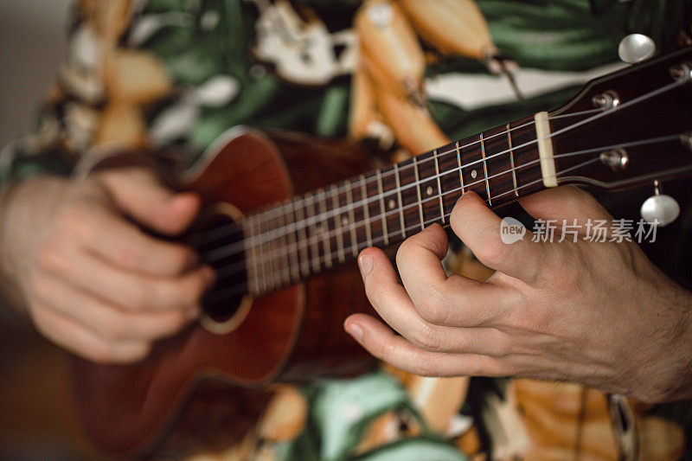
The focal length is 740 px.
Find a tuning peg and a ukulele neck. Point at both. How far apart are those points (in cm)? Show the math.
Tuning peg: at (660, 208), depth: about 35.9 cm
Ukulele neck: at (393, 203), depth: about 43.6 cm
Offset across the image: about 12.5 cm
Depth offset = 43.6 - 35.9 = 7.7 cm
Distance = sqrt(offset across the image^2 + depth offset^2) = sqrt(12.5^2 + 7.7^2) = 14.7 cm
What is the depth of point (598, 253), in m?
0.367
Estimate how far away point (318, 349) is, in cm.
54.1
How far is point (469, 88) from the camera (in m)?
0.461
